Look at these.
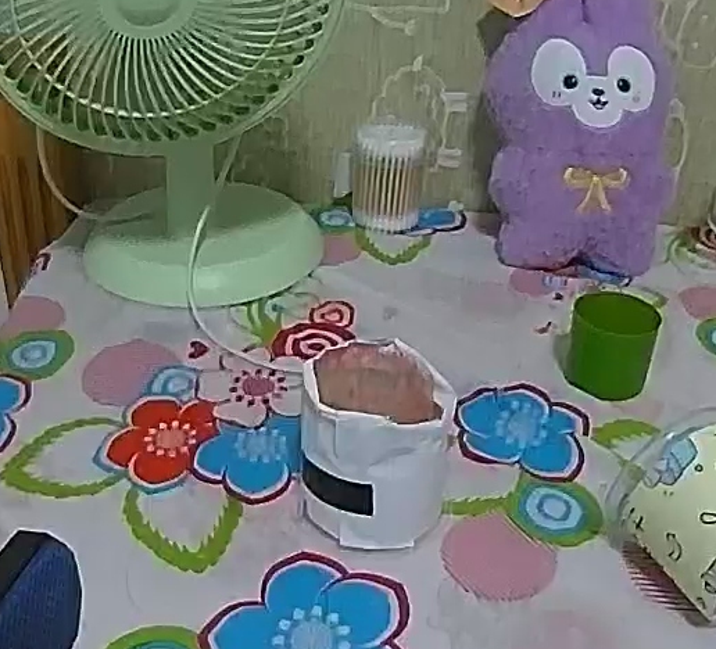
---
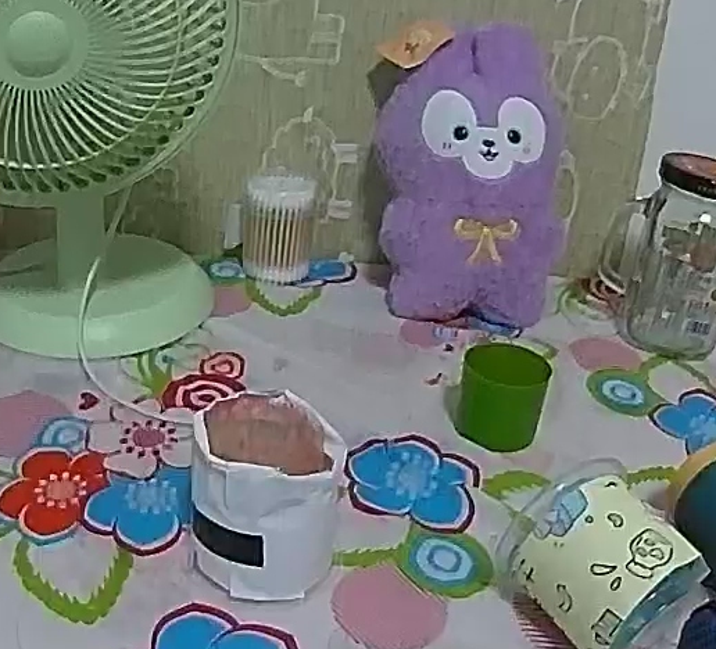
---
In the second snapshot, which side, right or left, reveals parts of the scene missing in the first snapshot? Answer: right
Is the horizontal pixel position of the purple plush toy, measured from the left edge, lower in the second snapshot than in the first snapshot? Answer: yes
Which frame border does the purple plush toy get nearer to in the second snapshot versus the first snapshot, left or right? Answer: left
